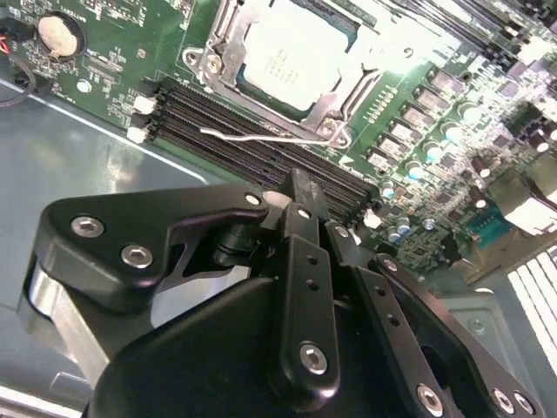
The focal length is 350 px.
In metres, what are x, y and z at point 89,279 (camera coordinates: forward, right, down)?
(0.068, -0.037, 0.014)

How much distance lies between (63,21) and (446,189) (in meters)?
0.233

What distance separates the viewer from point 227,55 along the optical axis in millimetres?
173

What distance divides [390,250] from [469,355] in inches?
6.39

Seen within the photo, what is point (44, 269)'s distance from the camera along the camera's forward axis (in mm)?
70

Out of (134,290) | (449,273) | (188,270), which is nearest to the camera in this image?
(134,290)

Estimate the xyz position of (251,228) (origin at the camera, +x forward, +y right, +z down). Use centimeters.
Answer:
(11.2, -0.8, 0.7)

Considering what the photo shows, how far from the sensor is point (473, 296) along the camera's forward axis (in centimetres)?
20.1

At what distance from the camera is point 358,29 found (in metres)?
0.160

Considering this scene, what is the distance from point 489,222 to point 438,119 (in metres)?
0.079

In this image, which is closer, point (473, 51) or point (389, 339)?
point (389, 339)

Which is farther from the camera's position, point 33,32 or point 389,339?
point 33,32

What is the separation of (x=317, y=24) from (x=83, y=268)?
14.4cm

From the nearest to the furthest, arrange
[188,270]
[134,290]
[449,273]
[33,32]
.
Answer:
[134,290] → [188,270] → [33,32] → [449,273]

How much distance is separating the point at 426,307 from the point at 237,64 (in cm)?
14.1

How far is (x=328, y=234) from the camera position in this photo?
4.93 inches

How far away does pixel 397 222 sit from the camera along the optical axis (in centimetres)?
23.0

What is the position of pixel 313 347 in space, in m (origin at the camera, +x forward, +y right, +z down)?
(0.067, 0.007, 0.028)

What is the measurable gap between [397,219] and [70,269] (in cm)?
20.4

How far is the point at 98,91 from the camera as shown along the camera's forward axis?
0.664 feet

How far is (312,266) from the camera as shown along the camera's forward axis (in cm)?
9.3

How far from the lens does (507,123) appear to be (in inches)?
7.14

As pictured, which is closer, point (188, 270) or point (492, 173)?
point (188, 270)
